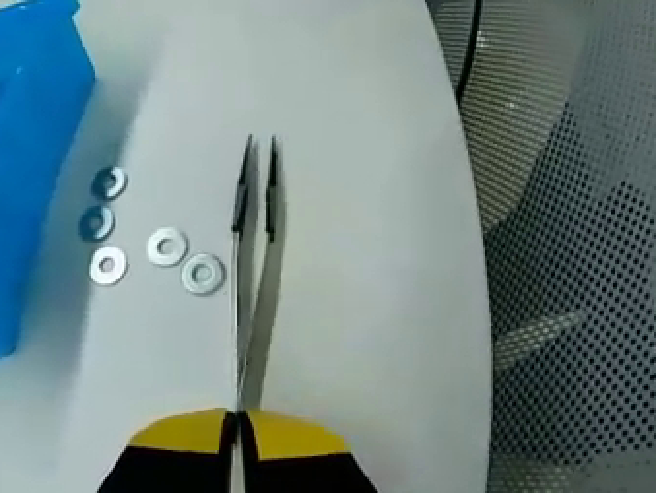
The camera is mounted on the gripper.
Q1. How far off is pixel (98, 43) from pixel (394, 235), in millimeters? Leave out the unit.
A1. 199

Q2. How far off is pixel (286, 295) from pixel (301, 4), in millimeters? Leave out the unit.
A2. 174

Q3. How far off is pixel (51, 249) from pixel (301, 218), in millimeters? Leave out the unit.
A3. 105

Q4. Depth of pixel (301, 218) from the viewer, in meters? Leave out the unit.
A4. 0.158

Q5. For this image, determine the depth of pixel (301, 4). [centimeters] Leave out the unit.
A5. 21.3

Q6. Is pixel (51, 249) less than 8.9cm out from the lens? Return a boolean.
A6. False

